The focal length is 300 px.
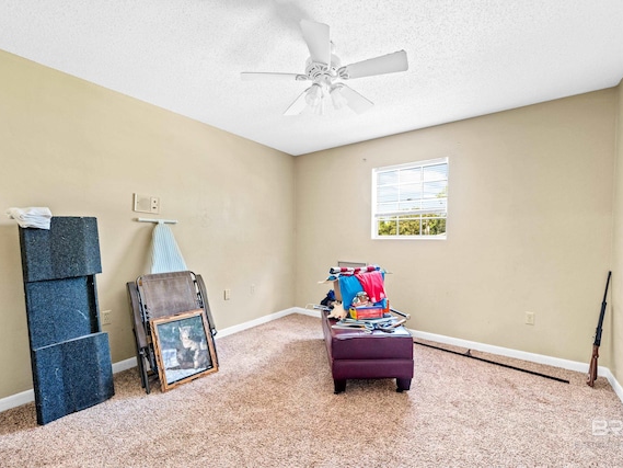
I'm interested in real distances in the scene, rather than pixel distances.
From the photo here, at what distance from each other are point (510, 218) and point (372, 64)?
2139mm

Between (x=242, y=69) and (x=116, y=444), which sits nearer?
(x=116, y=444)

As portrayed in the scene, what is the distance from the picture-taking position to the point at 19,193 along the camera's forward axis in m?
2.13

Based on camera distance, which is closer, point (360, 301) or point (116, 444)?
point (116, 444)

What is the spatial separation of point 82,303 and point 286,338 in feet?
6.55

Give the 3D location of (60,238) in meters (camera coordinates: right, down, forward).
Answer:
(-1.75, 0.03, 2.10)

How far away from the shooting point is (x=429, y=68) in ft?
7.27

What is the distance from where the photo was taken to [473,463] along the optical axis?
1.56 metres

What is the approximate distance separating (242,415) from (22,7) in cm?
273

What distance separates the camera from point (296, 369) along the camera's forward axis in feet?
8.69

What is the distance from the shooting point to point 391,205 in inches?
148

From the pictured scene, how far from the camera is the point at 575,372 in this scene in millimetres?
2581

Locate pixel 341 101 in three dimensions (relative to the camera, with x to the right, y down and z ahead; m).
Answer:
(0.22, -0.97, 2.19)

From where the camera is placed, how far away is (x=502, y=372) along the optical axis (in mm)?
2589

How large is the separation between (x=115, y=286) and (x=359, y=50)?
272 centimetres

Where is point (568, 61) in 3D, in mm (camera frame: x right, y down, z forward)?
(1834, -1224, 2107)

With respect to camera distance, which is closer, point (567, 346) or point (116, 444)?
point (116, 444)

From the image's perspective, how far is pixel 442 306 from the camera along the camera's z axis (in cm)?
331

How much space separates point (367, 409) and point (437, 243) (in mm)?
1987

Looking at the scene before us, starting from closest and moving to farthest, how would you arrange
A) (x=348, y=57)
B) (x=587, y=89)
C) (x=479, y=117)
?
(x=348, y=57), (x=587, y=89), (x=479, y=117)

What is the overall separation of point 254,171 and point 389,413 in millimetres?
3084

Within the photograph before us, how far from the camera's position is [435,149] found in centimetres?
336

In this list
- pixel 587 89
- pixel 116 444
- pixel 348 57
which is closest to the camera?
pixel 116 444
